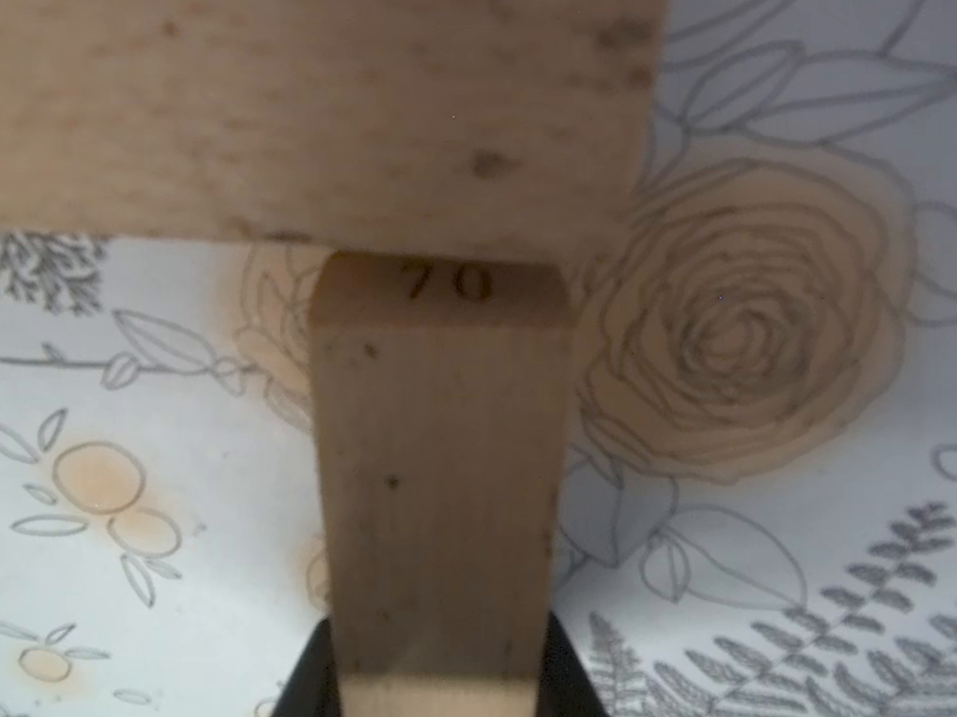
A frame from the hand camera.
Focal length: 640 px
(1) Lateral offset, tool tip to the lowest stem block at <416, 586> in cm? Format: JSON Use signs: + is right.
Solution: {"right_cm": -0.2}
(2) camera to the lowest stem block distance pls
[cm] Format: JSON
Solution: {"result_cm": 7.4}
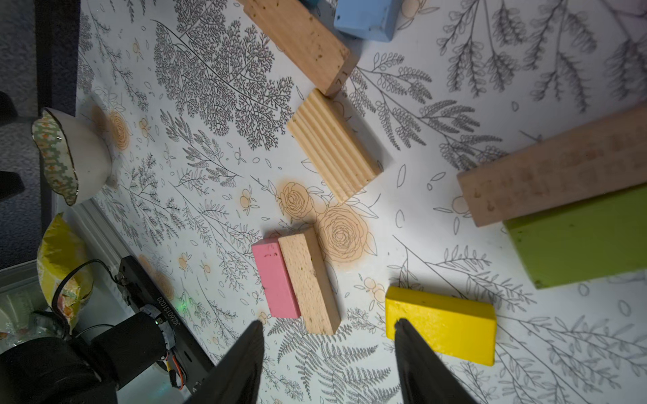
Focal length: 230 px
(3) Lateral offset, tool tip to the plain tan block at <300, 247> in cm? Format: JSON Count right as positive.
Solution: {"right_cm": -2.0}
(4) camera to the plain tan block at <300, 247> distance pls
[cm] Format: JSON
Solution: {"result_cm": 16.4}
